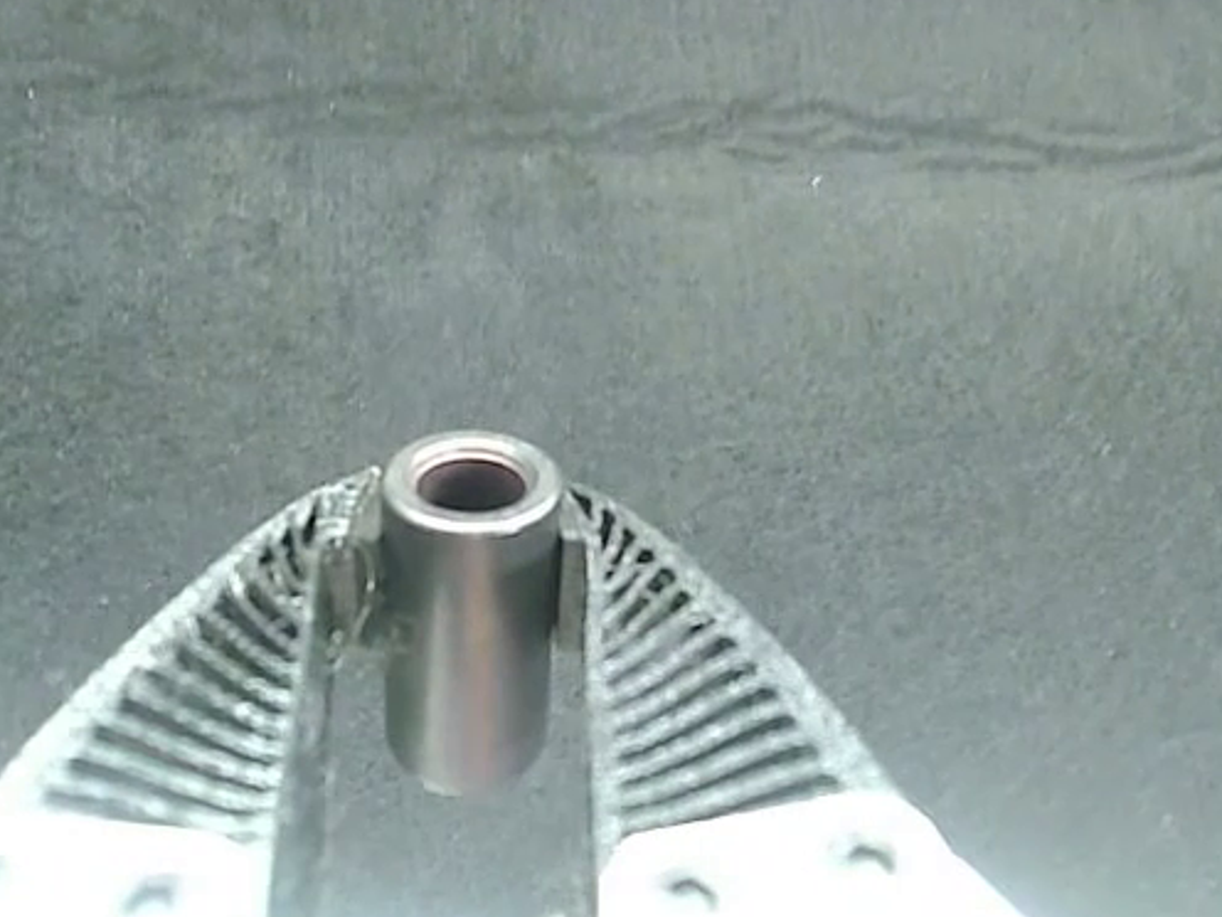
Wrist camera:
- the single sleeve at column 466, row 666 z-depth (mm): 124
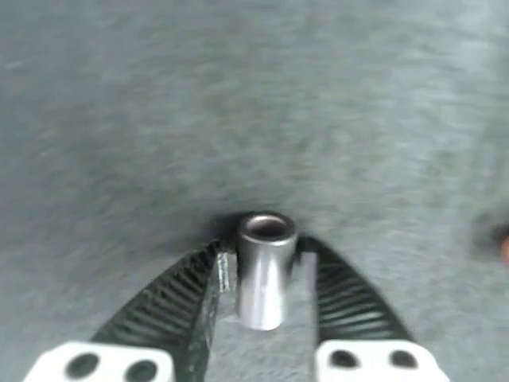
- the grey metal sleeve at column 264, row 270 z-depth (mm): 117
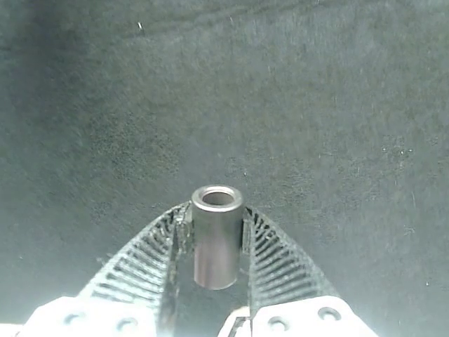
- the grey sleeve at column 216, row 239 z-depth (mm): 121
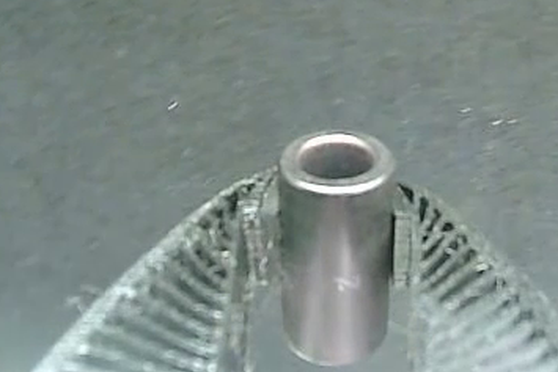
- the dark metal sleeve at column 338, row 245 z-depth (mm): 118
